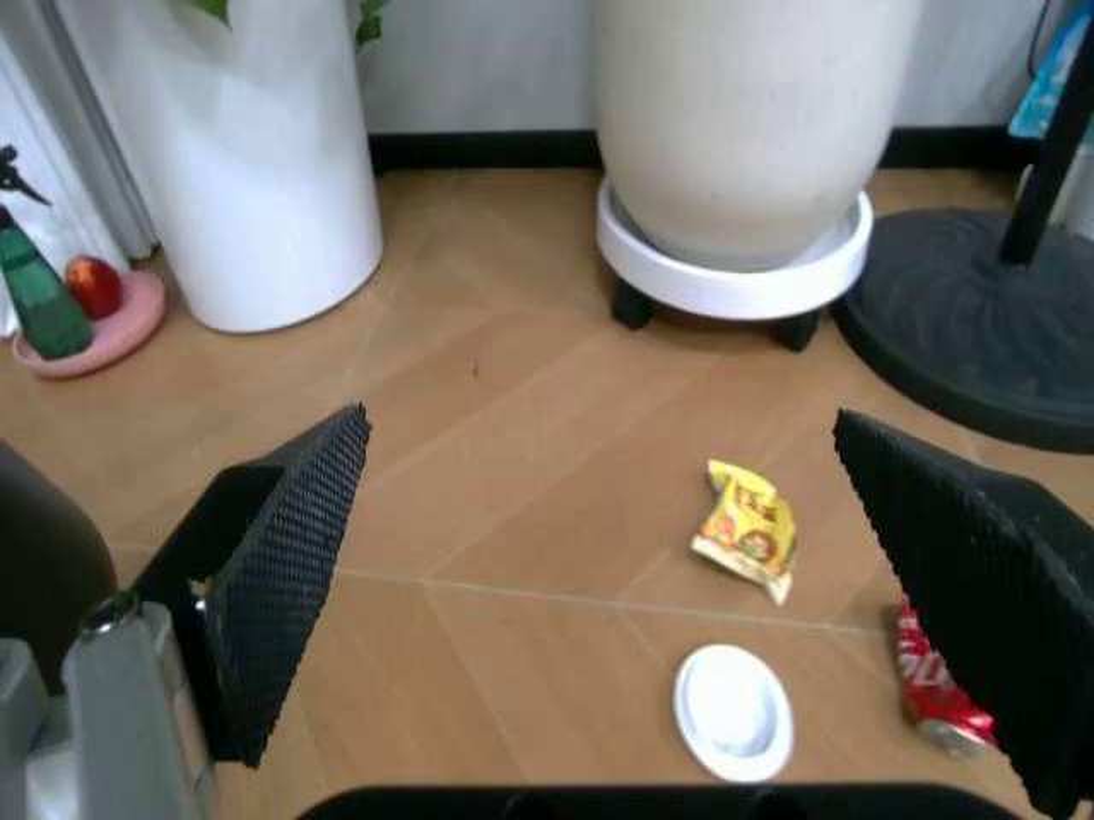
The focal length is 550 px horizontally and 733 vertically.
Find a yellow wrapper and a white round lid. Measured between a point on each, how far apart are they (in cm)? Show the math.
Yellow wrapper: pixel (746, 537), depth ≈ 56.5 cm
White round lid: pixel (735, 721), depth ≈ 45.5 cm
Offset across the image ≈ 10.9 cm
Depth offset = 56.5 − 45.5 = 11.0 cm
Straight-line distance = √(offset across the image² + depth offset²) = √(10.9² + 11.0²) = 15.5 cm
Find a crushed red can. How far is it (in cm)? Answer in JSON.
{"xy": [944, 713], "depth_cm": 42.4}
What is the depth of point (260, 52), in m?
0.707
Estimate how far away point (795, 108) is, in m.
0.583
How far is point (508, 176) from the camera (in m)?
1.187
